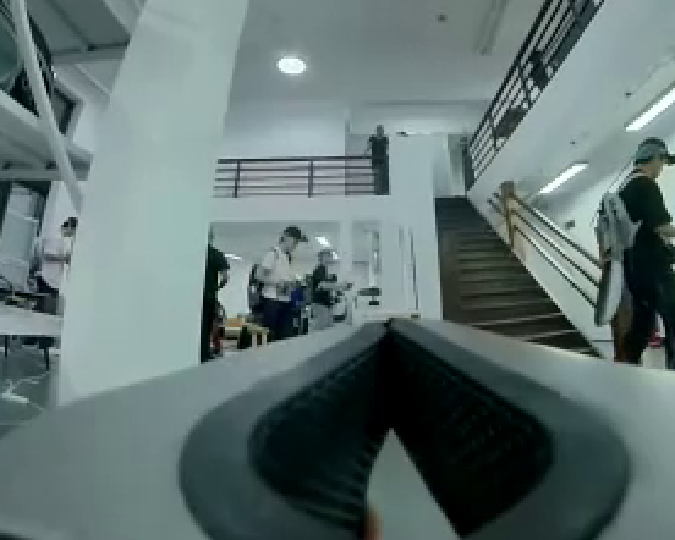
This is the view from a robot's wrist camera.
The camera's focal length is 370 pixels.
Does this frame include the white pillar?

Yes

